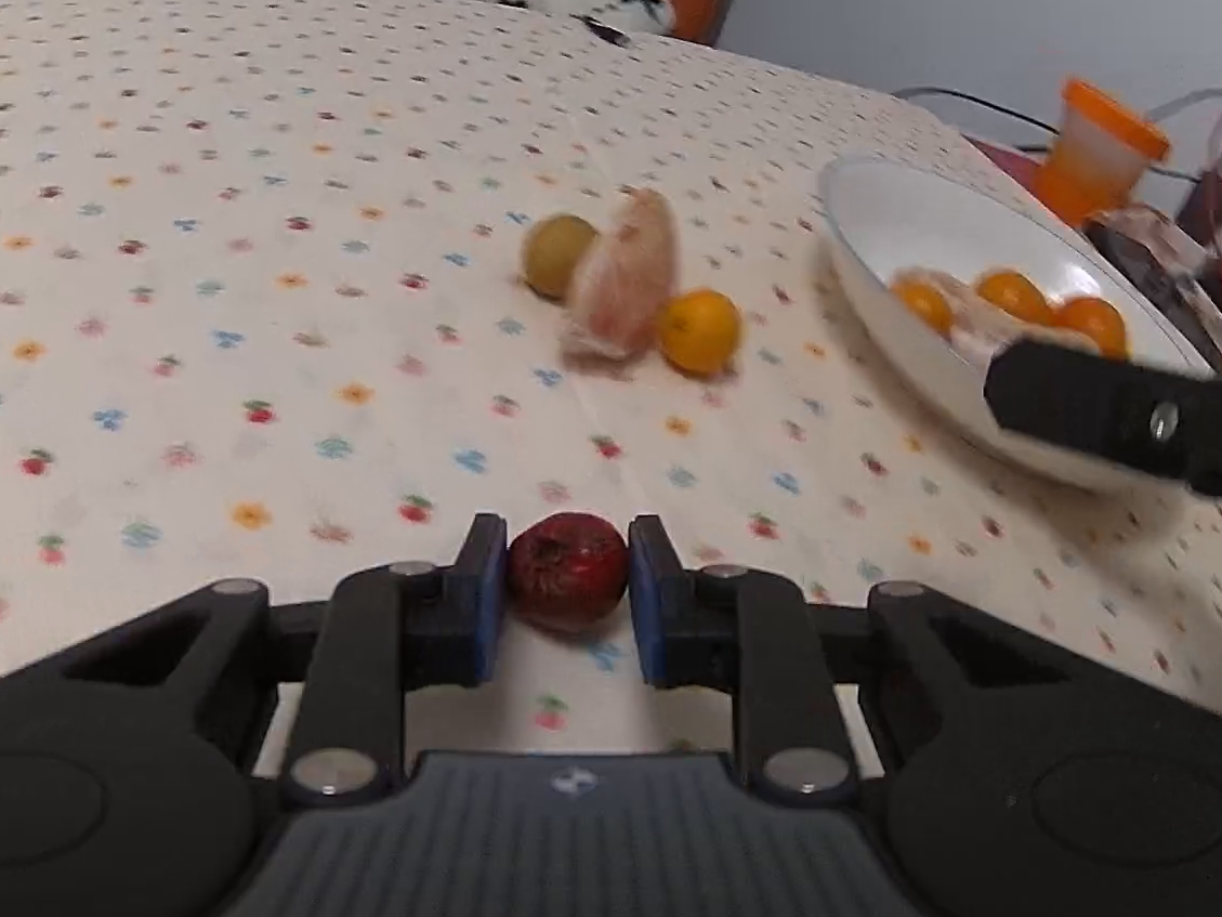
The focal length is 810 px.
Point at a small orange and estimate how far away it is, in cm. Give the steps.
Pixel: (699, 331)
Edge pixels: (687, 376), (710, 290)
Size in pixels = sqrt((710 - 687)^2 + (376 - 290)^2) = 89 px
Real size ≈ 2.6 cm
Depth = focal length * real size / size in pixels = 810 * 2.6 / 89 = 23.7 cm
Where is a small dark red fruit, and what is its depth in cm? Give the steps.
Pixel: (566, 583)
Edge pixels: (567, 512), (567, 634)
Size in pixels = 634 - 512 = 122 px
Real size ≈ 2.3 cm
Depth = focal length * real size / size in pixels = 810 * 2.3 / 122 = 15.3 cm
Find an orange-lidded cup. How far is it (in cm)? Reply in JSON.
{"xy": [1105, 153], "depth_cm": 49.3}
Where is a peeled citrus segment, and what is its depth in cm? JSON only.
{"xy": [626, 293], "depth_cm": 22.2}
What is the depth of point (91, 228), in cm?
21.2
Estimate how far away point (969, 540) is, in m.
0.216
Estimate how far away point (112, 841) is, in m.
0.045
